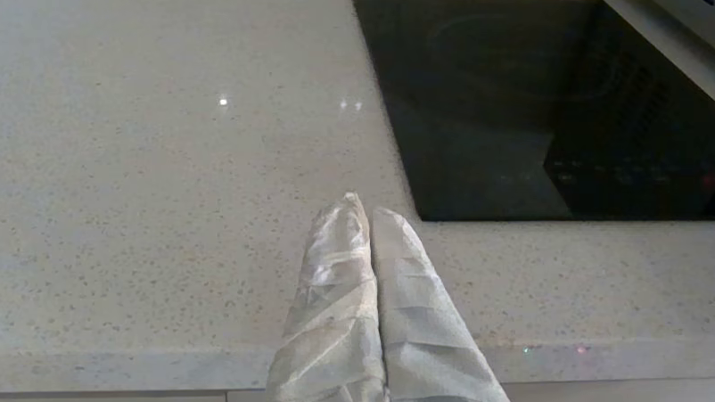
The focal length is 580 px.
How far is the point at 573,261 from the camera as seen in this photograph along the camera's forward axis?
1.252 feet

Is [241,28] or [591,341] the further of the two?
[241,28]

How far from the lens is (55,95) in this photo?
47.7cm

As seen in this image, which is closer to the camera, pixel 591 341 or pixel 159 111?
pixel 591 341

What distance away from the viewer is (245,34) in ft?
1.97

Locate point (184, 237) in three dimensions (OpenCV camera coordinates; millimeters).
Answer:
(-110, 23, 358)

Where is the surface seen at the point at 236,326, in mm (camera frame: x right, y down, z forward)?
(-66, 69, 309)

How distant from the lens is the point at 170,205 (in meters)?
0.38

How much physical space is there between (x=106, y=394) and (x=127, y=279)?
6.6 centimetres

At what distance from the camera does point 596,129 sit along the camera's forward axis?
510 millimetres

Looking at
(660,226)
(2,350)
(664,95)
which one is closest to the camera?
(2,350)

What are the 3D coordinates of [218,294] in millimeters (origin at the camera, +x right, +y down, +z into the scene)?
(-80, 54, 326)

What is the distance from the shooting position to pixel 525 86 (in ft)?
1.84

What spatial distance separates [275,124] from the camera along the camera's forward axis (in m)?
0.47

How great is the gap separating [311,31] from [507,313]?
395 millimetres

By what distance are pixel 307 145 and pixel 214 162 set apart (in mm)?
73

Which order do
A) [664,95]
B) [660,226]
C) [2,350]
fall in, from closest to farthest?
1. [2,350]
2. [660,226]
3. [664,95]

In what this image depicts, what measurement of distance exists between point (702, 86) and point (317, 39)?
0.38 meters

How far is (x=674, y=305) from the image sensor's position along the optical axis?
1.183 ft

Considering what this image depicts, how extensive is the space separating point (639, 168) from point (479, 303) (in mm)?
212

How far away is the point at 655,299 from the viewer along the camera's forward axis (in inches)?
14.28

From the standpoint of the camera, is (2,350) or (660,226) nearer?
(2,350)

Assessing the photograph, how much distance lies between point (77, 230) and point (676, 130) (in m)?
0.48
